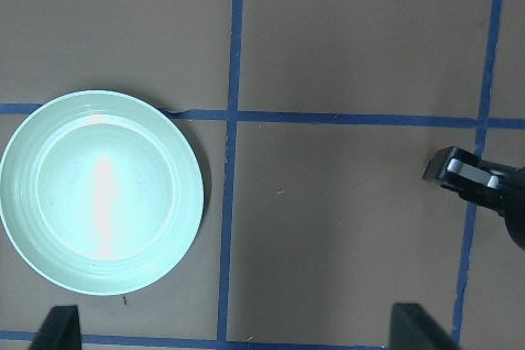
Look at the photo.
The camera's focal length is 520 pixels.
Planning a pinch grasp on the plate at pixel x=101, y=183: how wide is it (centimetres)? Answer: 20.0
